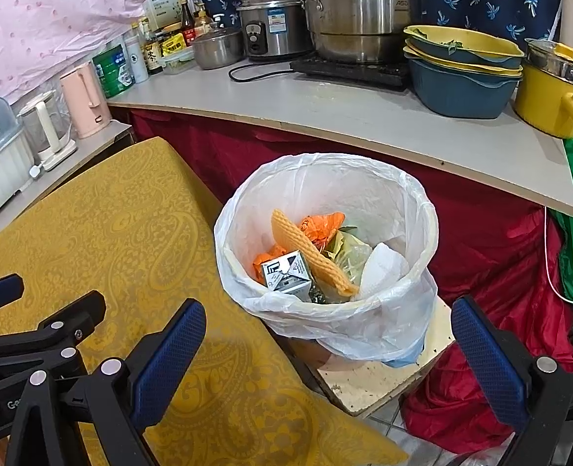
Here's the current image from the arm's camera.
depth of the point at (368, 71)
Answer in cm.
Answer:
54.6 centimeters
State how much farther from the camera the point at (416, 16) is than the point at (397, 231). Answer in cm.
Answer:
8.4 centimeters
Taking 60 centimeters as the threshold, is the point at (385, 202) beyond it from the camera? Yes or no?
Answer:
no
